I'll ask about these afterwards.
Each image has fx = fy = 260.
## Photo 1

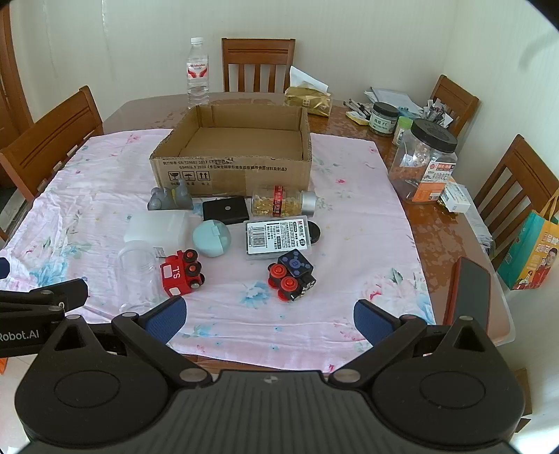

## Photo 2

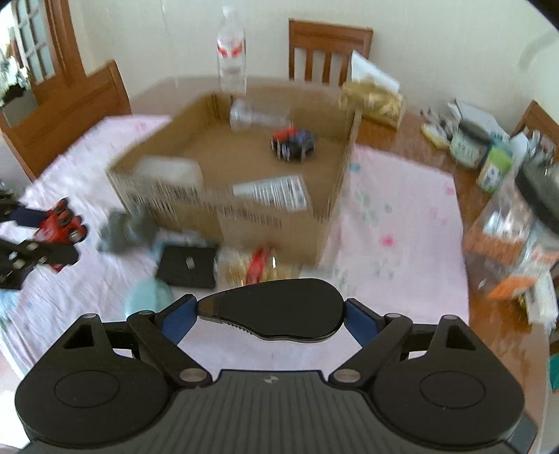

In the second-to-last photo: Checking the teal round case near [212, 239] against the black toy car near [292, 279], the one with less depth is the black toy car.
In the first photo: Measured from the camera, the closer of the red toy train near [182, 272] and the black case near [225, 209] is the red toy train.
